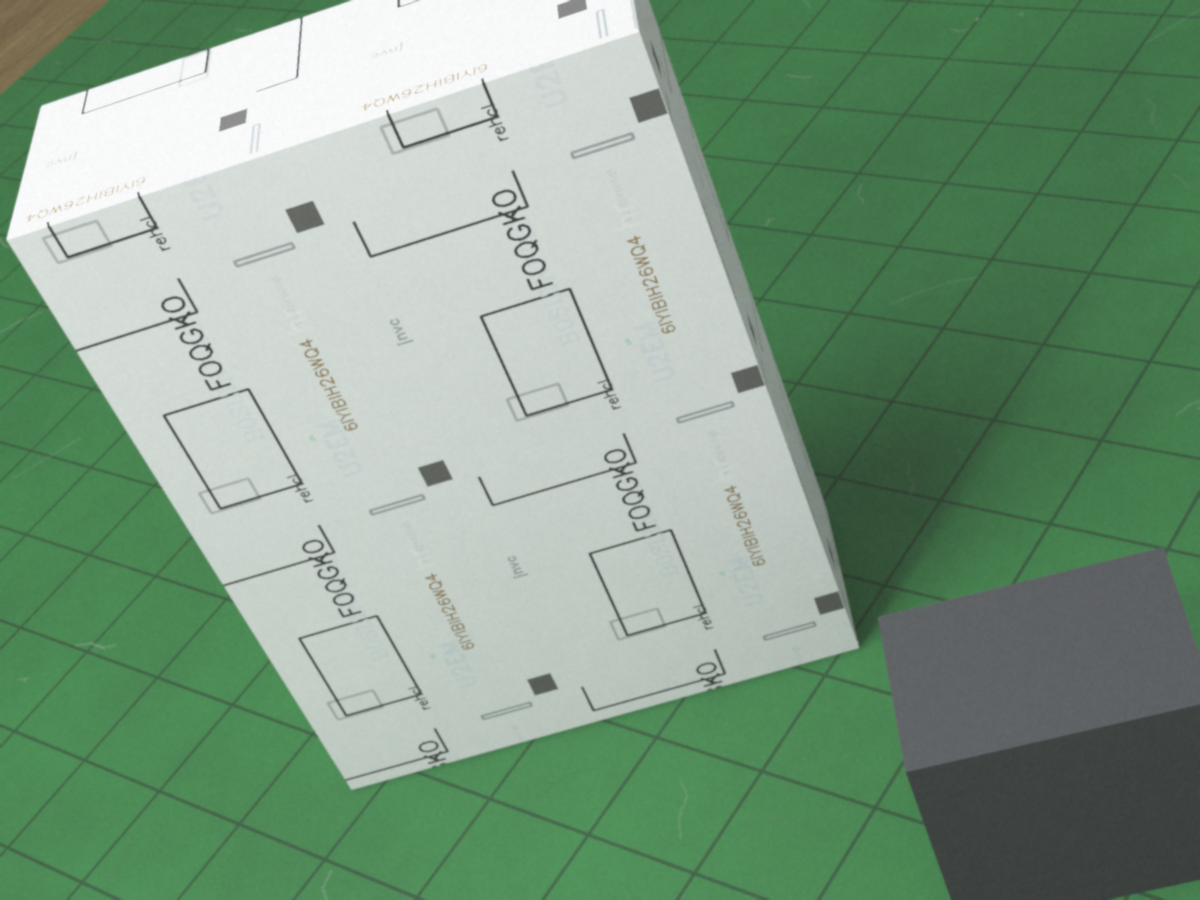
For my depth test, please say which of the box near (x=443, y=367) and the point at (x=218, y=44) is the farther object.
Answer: the point at (x=218, y=44)
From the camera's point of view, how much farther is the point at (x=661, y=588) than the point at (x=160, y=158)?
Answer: roughly 0.083 meters
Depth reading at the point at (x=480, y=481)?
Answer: roughly 0.543 meters
